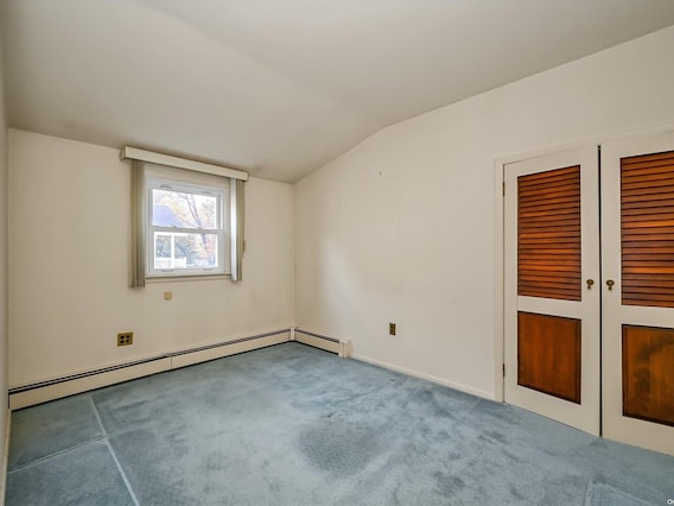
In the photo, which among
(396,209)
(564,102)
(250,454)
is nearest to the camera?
(250,454)

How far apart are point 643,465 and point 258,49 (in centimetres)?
354

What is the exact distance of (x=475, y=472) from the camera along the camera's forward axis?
5.89ft

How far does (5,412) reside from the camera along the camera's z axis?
6.55ft

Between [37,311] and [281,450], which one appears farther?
[37,311]

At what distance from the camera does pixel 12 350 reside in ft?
8.03

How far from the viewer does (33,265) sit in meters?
2.55

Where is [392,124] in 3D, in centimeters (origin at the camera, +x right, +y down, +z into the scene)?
(58, -136, 335)

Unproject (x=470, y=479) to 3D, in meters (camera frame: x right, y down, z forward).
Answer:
(0.72, 1.23, 1.74)

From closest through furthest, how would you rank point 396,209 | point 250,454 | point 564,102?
1. point 250,454
2. point 564,102
3. point 396,209

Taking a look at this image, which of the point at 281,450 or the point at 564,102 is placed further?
the point at 564,102

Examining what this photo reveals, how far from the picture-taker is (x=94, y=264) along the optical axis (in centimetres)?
284

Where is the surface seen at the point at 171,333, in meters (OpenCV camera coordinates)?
(-1.77, 0.85, 3.33)

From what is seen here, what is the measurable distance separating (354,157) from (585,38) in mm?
2214

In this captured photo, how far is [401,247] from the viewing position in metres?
3.28

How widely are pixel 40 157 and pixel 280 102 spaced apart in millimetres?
2057

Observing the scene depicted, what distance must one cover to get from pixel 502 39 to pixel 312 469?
9.59ft

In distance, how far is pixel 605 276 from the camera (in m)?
2.16

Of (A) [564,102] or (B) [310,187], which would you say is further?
(B) [310,187]

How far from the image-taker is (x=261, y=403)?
8.45 feet

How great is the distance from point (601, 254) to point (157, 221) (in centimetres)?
386

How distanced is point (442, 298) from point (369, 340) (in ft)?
3.39

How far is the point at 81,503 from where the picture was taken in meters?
1.52
